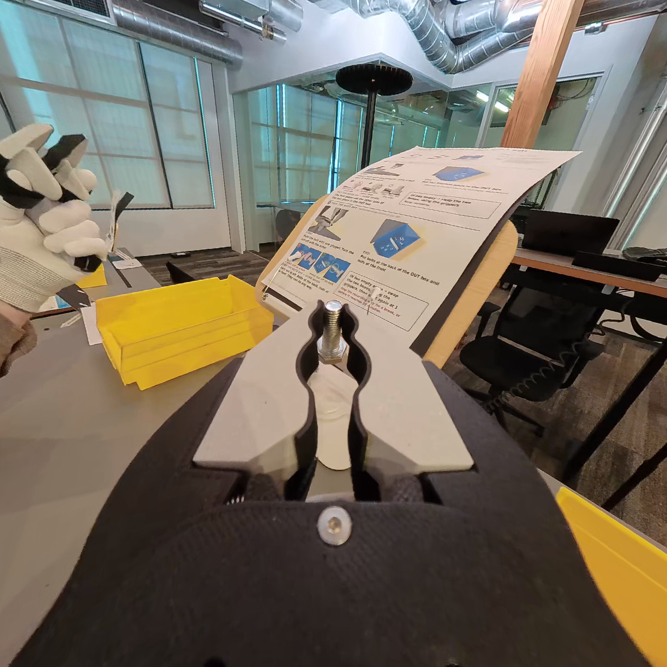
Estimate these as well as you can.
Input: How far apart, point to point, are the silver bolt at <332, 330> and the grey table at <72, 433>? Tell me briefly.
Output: Estimated: 47.8cm.
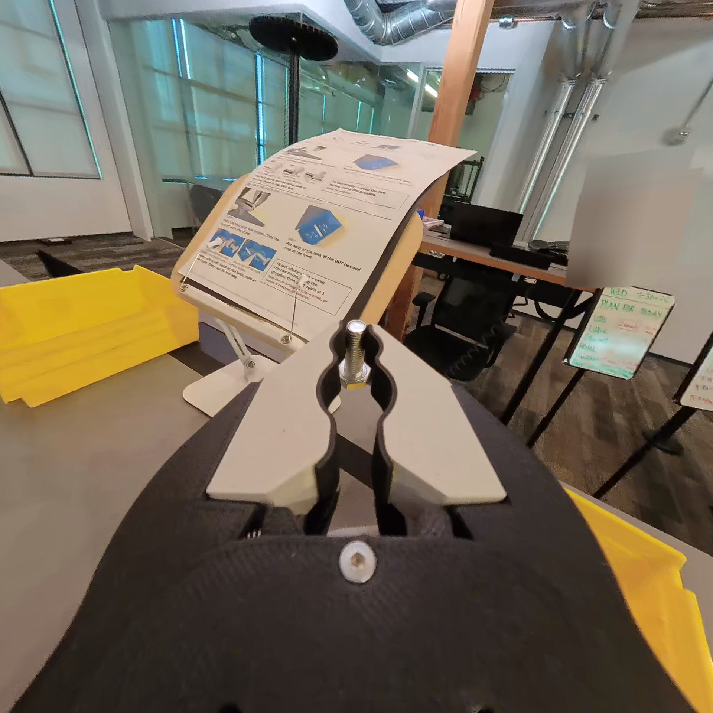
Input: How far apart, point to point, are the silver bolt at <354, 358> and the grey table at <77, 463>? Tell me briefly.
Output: Estimated: 43.2cm.
